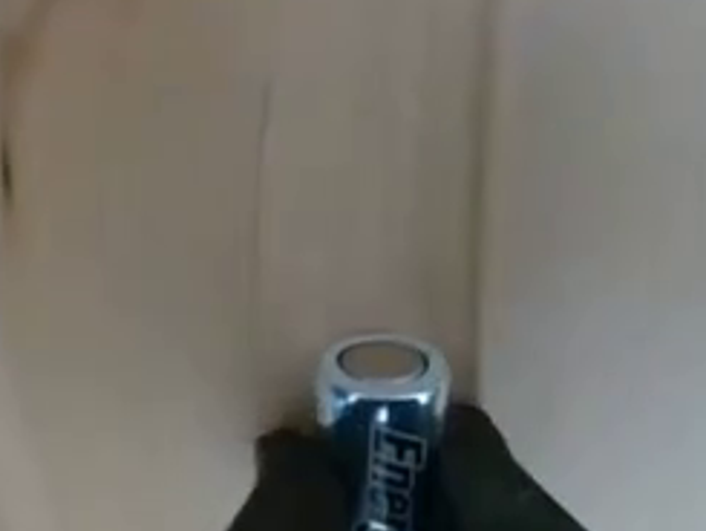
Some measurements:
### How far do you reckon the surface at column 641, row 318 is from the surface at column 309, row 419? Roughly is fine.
35 mm

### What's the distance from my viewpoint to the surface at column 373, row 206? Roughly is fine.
91 mm

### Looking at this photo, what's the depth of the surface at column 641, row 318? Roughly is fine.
99 mm

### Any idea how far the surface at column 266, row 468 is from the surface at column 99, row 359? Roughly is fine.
21 mm

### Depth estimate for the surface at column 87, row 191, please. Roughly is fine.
88 mm

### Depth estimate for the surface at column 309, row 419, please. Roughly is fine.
100 mm

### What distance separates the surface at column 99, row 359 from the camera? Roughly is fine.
95 mm

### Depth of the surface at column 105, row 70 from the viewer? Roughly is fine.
84 mm

